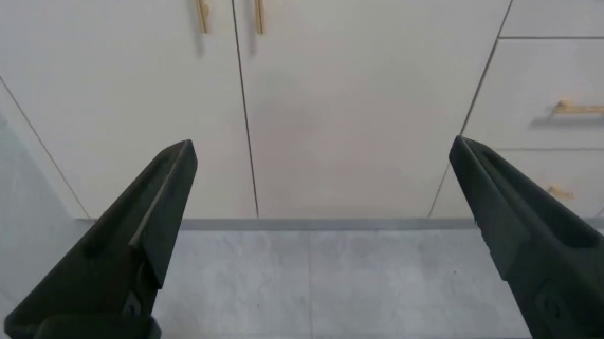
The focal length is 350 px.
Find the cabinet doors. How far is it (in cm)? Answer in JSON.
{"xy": [311, 77], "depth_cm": 55.5}
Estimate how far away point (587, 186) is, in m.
0.74
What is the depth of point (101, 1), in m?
0.47
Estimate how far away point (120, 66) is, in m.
0.54
